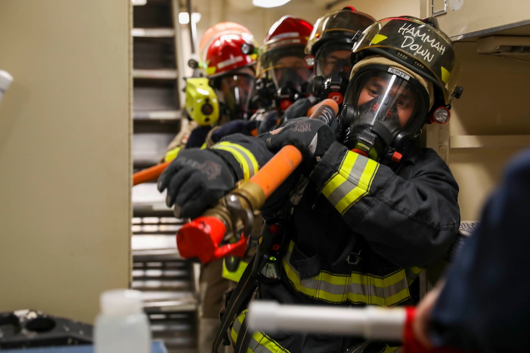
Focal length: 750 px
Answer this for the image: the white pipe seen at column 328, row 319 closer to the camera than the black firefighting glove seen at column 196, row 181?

yes

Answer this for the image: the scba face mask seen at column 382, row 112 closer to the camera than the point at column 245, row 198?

no

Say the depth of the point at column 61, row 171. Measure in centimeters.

179.4 centimeters

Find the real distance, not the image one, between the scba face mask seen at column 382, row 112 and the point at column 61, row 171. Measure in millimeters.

832 millimeters

